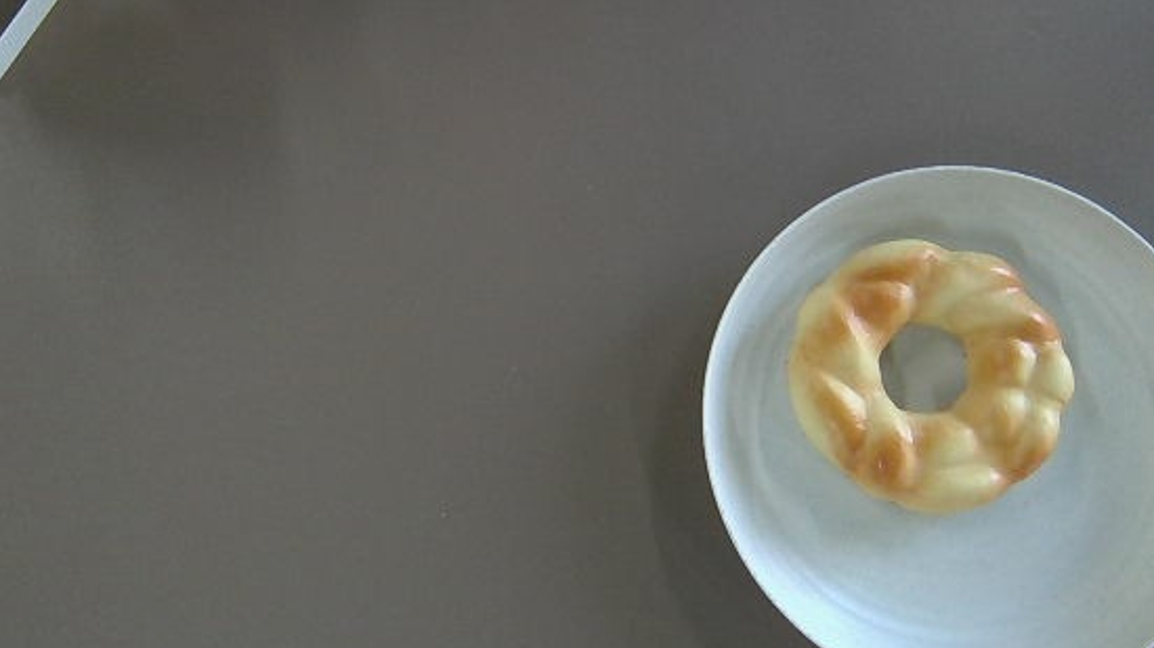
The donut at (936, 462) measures four inches across.
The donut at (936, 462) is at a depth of fourteen inches.
